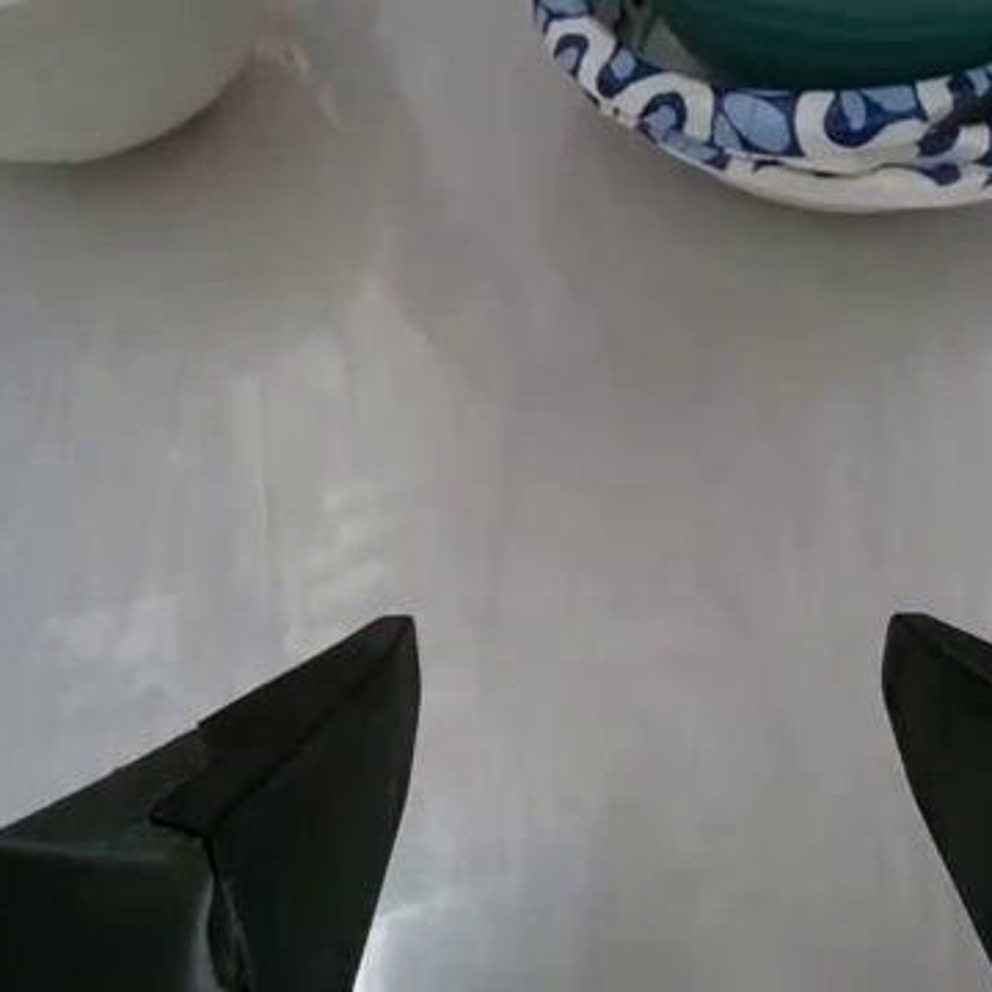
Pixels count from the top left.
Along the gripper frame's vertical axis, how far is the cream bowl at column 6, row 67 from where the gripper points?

up by 8.5 centimeters

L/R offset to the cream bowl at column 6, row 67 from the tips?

left by 15.7 centimeters

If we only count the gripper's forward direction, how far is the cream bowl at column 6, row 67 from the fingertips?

15.8 centimeters

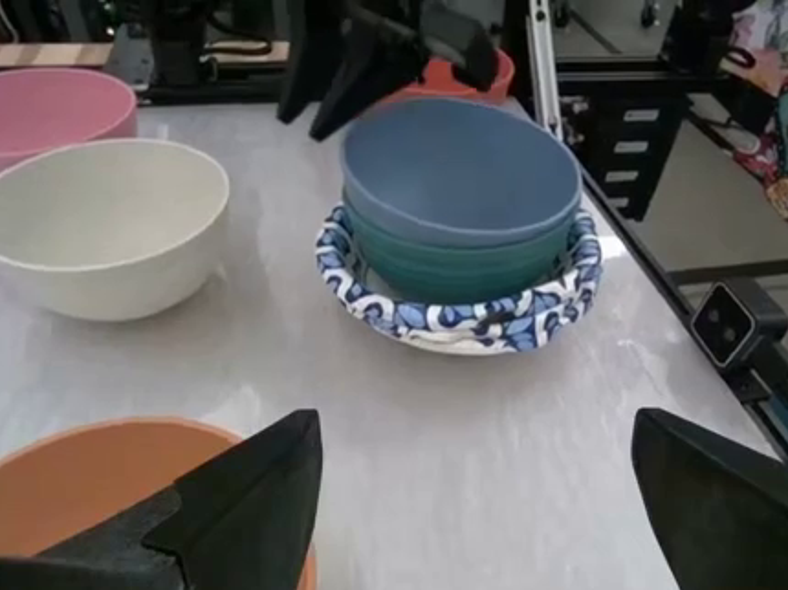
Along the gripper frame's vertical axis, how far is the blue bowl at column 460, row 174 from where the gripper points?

up by 2.1 centimeters

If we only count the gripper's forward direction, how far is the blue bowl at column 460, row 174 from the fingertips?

32.3 centimeters

